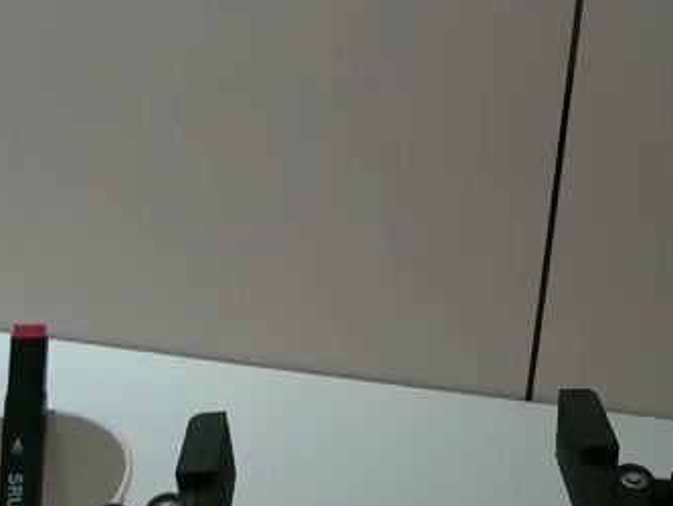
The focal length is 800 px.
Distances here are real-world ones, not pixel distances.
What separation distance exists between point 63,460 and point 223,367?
0.246m

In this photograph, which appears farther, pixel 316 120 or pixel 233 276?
pixel 233 276

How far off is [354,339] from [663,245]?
217 mm

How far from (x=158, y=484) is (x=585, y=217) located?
306 mm

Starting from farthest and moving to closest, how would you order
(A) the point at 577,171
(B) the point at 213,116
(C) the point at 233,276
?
(C) the point at 233,276 > (B) the point at 213,116 > (A) the point at 577,171

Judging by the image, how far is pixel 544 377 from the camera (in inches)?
21.71

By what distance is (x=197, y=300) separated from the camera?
583 mm

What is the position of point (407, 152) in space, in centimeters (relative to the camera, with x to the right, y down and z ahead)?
(4.5, -6.4, 50.2)

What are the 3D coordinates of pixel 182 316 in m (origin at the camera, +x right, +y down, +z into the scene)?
(-0.111, 0.046, 0.592)

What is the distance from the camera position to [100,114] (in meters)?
0.535

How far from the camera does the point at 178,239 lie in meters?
0.564

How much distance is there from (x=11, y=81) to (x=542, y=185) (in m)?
0.359

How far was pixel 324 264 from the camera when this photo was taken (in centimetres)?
54.9

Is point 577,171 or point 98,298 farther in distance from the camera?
point 98,298

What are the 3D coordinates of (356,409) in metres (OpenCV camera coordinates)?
(0.014, 0.105, 0.550)

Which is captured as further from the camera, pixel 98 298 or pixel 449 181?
pixel 98 298

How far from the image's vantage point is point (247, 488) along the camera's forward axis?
0.484 metres

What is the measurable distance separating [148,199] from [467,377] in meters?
0.255

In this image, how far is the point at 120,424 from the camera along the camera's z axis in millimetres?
535

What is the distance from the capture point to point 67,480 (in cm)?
34.7

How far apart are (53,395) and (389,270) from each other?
0.245 metres

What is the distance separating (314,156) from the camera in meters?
0.516

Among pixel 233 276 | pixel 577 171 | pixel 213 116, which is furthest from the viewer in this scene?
pixel 233 276
